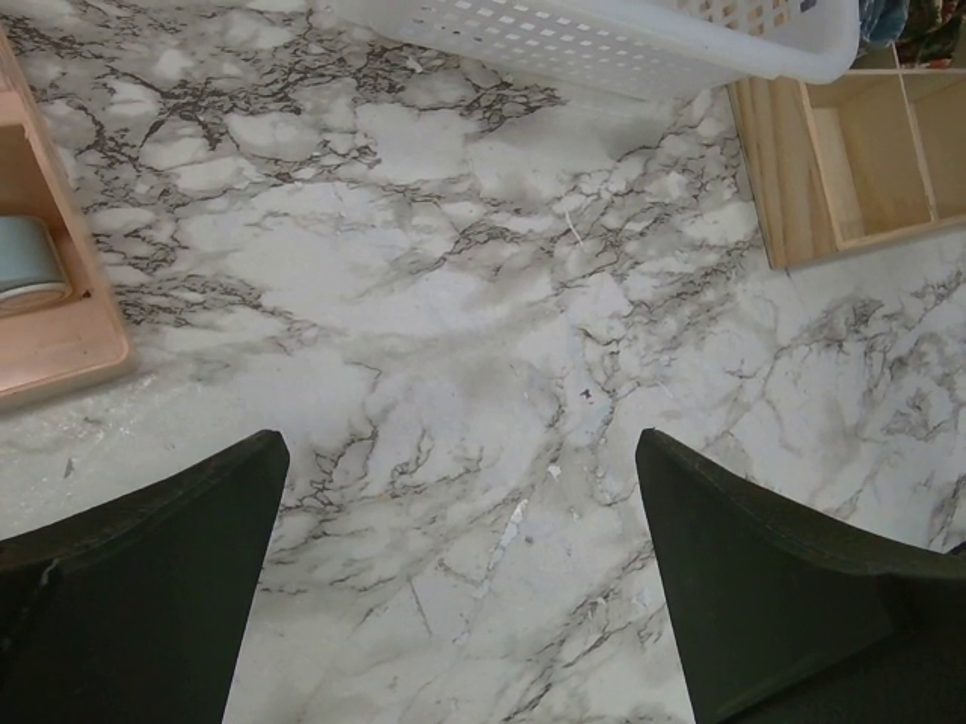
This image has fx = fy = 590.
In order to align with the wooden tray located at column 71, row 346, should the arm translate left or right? left
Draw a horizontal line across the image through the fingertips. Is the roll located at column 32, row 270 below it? no
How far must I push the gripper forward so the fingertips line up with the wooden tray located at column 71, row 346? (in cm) 7.0 cm
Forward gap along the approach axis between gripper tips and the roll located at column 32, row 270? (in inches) 2.8 in
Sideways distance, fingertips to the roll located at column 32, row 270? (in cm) 14.7 cm to the left
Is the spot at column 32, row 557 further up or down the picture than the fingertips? down
